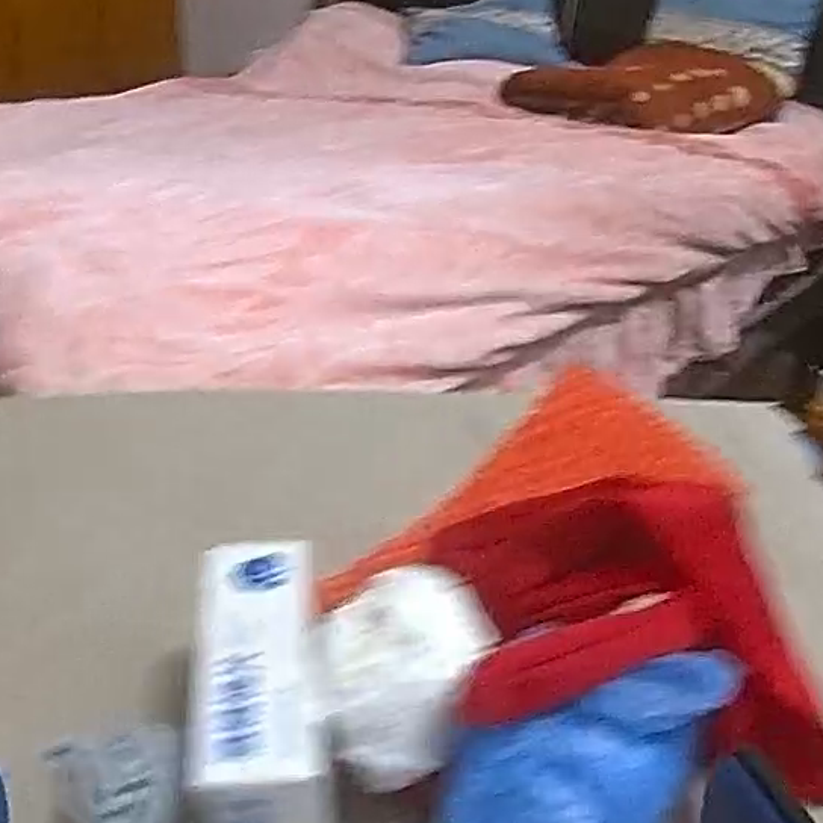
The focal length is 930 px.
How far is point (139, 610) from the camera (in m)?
0.364
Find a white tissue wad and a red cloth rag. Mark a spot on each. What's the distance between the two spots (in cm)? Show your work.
White tissue wad: at (404, 646), depth ≈ 24.5 cm
Red cloth rag: at (572, 557), depth ≈ 26.3 cm
Offset across the image ≈ 5.4 cm
Depth offset = 26.3 - 24.5 = 1.8 cm
Distance = sqrt(offset across the image^2 + depth offset^2) = sqrt(5.4^2 + 1.8^2) = 5.7 cm
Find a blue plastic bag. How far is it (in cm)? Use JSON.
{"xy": [555, 804], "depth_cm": 22.6}
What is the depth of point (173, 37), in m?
3.451
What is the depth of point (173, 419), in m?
0.510
